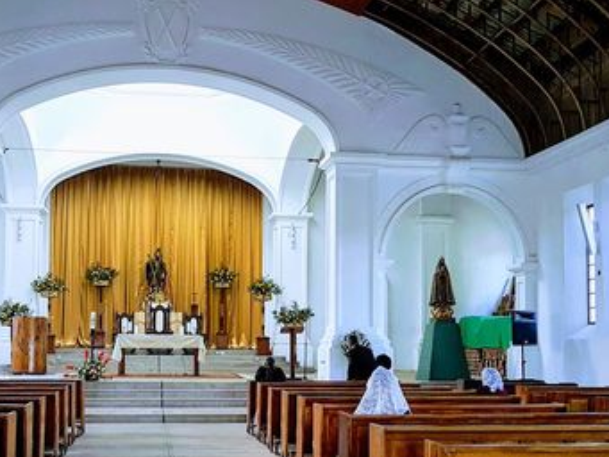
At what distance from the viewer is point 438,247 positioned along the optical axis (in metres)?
22.5

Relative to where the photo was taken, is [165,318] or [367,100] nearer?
[367,100]

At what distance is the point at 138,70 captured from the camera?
16.5 metres

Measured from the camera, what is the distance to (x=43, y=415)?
29.9ft

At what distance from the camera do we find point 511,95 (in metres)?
17.1

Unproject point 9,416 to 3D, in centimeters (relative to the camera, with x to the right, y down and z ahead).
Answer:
(-196, 126, 704)

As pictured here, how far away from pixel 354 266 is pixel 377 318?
0.91 m

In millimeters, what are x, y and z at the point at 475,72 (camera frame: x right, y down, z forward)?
(2727, -2489, 17124)

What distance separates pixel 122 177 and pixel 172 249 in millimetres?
2100

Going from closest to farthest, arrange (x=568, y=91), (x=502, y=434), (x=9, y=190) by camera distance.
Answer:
(x=502, y=434) < (x=568, y=91) < (x=9, y=190)

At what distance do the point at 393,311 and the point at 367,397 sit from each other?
14500 millimetres

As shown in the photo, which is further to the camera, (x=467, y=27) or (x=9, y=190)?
(x=9, y=190)

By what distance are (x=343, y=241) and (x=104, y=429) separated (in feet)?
17.0

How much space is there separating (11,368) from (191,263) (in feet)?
26.2

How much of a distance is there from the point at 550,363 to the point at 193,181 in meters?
11.6

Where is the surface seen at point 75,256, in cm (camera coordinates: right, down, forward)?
(-538, 65, 2493)

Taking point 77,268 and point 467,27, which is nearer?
point 467,27

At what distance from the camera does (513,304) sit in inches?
781

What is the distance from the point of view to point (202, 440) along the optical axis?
12108 millimetres

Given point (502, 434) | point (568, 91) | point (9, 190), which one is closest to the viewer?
point (502, 434)

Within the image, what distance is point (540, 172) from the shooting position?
1714 cm

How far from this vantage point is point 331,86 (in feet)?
55.2

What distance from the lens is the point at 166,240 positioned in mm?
25459
